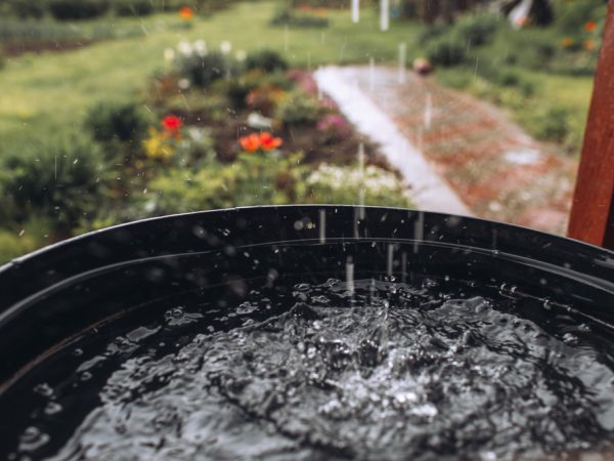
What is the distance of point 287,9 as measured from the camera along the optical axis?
13.4 meters

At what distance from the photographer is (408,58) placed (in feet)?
29.7

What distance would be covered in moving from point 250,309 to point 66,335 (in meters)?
0.46

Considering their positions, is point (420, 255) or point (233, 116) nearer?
point (420, 255)

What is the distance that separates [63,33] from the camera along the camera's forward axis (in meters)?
11.1

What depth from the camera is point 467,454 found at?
3.44 feet

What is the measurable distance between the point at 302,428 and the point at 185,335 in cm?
44

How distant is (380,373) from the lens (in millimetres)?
1304

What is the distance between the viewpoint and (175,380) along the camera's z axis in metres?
1.27

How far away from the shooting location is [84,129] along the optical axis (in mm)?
4816

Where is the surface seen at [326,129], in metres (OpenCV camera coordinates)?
(0.19, -0.95, 5.35)

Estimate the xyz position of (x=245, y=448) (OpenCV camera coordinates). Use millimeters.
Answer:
(-117, 411, 1076)

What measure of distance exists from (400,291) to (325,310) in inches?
9.0

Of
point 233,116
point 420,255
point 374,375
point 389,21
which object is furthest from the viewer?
point 389,21

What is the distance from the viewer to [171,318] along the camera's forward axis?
1.49 metres

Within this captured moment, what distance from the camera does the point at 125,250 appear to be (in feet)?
4.91

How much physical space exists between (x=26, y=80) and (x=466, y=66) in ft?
20.5

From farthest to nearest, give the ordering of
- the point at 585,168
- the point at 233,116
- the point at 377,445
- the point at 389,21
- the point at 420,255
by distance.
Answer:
the point at 389,21
the point at 233,116
the point at 585,168
the point at 420,255
the point at 377,445

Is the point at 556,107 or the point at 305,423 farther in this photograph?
the point at 556,107

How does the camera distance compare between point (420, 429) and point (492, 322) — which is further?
point (492, 322)

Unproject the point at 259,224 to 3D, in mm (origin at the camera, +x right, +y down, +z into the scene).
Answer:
(-138, -16, 1648)

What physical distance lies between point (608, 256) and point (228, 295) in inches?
38.7

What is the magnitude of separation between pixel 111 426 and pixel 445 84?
728cm
